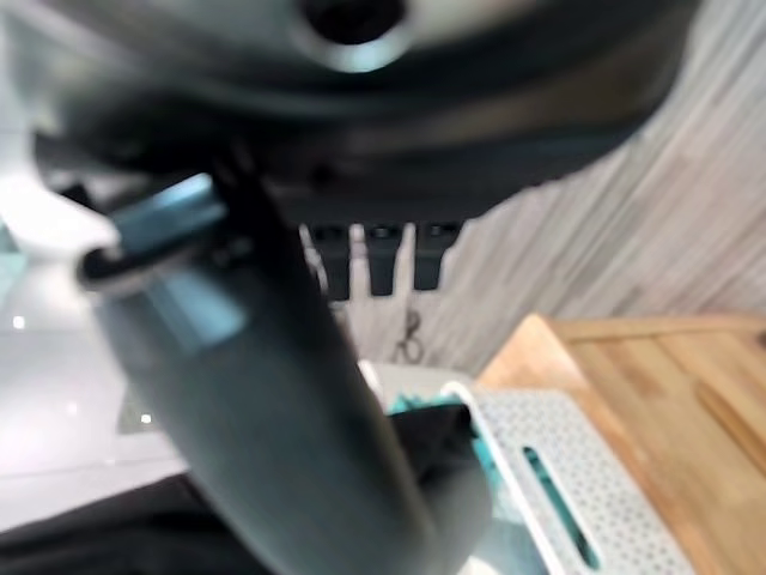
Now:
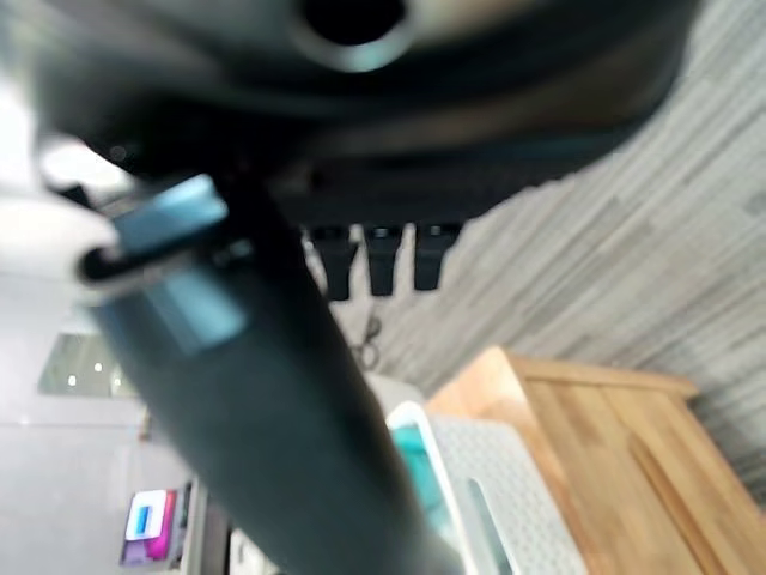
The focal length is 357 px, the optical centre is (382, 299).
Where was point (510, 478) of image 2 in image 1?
[567, 441]
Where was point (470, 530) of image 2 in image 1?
[531, 495]
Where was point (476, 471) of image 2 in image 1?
[531, 438]
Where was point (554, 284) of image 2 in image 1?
[592, 241]
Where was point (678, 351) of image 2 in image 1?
[739, 286]
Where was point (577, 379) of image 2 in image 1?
[627, 333]
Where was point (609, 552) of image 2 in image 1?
[687, 503]
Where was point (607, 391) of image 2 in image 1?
[663, 340]
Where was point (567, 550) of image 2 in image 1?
[640, 506]
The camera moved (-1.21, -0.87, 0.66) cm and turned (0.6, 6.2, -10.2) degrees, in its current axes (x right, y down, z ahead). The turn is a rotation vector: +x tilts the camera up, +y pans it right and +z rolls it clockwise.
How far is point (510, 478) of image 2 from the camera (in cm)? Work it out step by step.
Same point in image 1: (567, 441)
Lens distortion: small
With the camera's turn undone = (567, 441) rotated by (-0.6, -6.2, 10.2) degrees = (495, 465)
Parallax in x = 495 - 510 = -15 px
Pixels from centre = 495 - 382 = 113 px
Depth = (focal length * move right - pixels from centre * move ahead) / parallax = (357 * (-1.21) - 113 * 0.66) / (-15) = (-431.97 - 74.58) / (-15) = -506.55 / (-15) = 33.8 cm
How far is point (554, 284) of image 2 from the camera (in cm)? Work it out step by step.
Same point in image 1: (592, 241)
Lens distortion: small
With the camera's turn undone = (592, 241) rotated by (-0.6, -6.2, 10.2) degrees = (549, 281)
Parallax in x = 549 - 554 = -5 px, too small to triangulate
Estimated depth: about 89.9 cm
